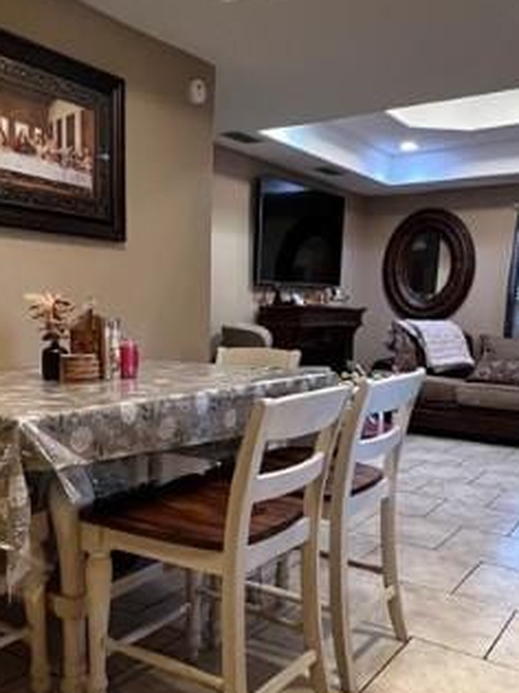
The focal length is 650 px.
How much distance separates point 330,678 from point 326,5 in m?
2.44

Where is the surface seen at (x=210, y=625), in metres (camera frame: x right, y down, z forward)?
(-0.17, 0.92, 2.05)

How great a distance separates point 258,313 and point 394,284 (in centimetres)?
210

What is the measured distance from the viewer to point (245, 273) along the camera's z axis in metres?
5.77

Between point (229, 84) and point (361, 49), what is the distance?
800 millimetres

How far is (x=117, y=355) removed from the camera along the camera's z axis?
2007mm

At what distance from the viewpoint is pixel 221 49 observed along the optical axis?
315 centimetres

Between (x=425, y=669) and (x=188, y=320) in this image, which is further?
(x=188, y=320)

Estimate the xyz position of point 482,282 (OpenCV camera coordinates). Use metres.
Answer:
(2.22, -0.58, 6.76)

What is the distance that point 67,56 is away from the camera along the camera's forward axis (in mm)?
2556

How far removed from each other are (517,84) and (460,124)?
202 cm

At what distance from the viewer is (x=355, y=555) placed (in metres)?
2.80

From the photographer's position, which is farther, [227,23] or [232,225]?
[232,225]

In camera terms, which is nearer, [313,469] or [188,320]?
[313,469]

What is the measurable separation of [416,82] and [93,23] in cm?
179

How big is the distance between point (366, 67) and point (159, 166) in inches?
47.2

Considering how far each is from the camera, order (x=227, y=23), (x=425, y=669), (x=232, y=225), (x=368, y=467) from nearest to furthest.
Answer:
1. (x=425, y=669)
2. (x=368, y=467)
3. (x=227, y=23)
4. (x=232, y=225)

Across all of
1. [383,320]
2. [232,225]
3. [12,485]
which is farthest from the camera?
[383,320]

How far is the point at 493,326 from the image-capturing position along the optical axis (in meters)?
6.70

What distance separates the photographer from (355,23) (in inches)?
114

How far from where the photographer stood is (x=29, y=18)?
2424 mm

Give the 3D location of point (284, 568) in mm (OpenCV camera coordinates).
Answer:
(90, 850, 2392)

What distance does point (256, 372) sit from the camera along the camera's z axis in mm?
2280
